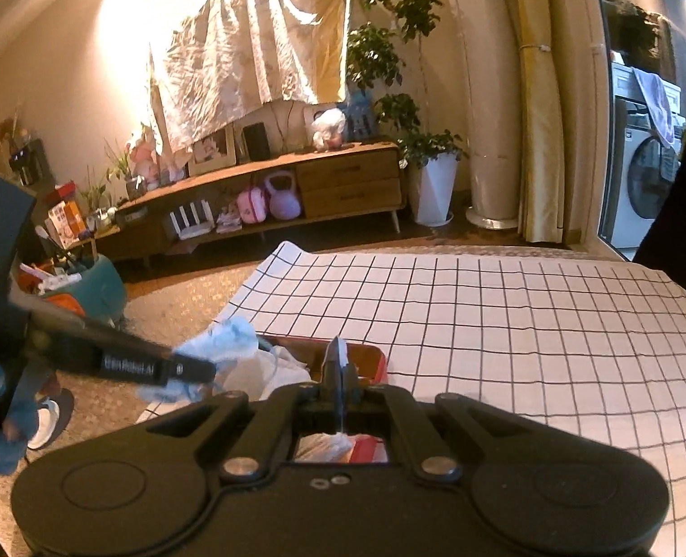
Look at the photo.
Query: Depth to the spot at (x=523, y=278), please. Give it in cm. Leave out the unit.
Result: 50.7
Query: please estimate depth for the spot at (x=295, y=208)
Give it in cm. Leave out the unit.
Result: 174.9
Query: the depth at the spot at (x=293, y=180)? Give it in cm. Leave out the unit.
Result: 168.9
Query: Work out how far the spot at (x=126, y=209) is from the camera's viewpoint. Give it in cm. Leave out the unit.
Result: 176.9
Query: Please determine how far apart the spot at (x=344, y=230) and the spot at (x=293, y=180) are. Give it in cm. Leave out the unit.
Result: 41.9
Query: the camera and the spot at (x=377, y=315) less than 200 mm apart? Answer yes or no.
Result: no
